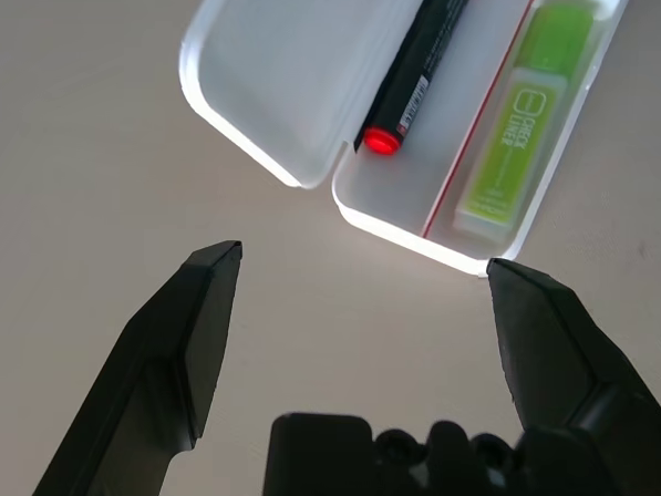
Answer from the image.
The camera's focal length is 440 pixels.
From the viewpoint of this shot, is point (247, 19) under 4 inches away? No
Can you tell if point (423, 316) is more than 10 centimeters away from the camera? Yes
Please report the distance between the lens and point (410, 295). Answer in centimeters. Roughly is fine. 20 centimeters, roughly.
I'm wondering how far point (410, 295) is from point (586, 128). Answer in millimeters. Straight line: 106 millimeters.
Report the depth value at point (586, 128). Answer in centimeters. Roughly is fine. The camera is 19 centimeters from point (586, 128).
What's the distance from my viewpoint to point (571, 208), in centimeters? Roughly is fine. Maybe 18 centimeters.
